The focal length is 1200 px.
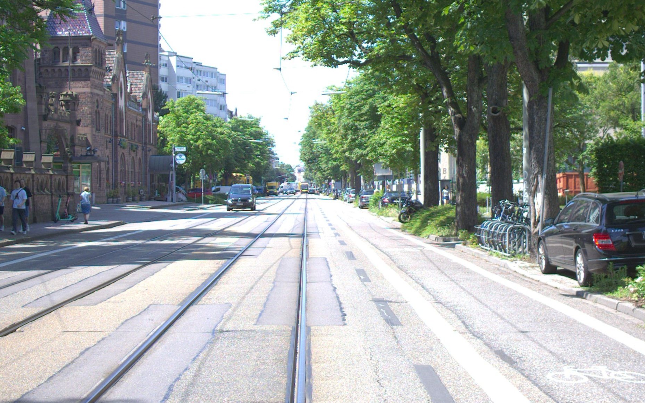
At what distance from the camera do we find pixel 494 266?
75.2 feet

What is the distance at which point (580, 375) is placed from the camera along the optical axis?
385 inches

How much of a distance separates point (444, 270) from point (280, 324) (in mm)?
9116

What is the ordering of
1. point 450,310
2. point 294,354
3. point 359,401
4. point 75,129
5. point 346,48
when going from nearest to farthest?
point 359,401 → point 294,354 → point 450,310 → point 346,48 → point 75,129

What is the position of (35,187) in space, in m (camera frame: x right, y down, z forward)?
(-9.70, -0.48, 40.36)

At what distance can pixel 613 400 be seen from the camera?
862cm

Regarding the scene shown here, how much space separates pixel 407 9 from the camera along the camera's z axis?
37115mm

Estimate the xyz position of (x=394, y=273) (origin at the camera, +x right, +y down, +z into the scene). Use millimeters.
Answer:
(1253, 1247, 20943)

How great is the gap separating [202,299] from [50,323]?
3.15 metres

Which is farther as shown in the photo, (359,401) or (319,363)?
(319,363)

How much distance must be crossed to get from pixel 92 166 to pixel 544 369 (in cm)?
6062

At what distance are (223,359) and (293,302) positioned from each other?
16.6ft

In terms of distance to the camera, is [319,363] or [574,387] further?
[319,363]

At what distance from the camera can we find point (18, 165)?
147 ft

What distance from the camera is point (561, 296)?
16.9m

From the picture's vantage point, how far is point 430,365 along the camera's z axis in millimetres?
10197

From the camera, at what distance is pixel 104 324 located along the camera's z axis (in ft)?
42.8

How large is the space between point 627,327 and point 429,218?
29464 mm

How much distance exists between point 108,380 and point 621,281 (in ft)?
31.5

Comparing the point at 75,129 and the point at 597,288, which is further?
the point at 75,129

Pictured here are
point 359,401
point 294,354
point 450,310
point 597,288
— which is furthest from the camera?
point 597,288

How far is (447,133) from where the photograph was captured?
144 feet

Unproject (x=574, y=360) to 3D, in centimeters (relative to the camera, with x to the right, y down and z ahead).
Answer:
(223, 139, 1059)
